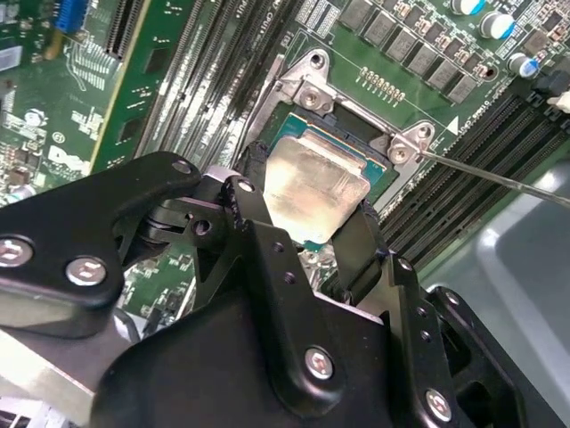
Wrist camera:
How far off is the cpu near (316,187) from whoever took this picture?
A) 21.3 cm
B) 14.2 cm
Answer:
B)
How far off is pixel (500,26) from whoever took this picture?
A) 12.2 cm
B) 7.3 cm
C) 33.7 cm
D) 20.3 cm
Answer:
A)
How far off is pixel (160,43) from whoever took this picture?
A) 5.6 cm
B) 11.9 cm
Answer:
B)
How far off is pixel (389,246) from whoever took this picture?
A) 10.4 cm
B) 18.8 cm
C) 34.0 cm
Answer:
B)
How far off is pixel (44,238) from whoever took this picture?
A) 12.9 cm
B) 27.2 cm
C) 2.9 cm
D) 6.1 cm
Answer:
D)
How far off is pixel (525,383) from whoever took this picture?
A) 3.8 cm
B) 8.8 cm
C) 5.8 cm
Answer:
B)
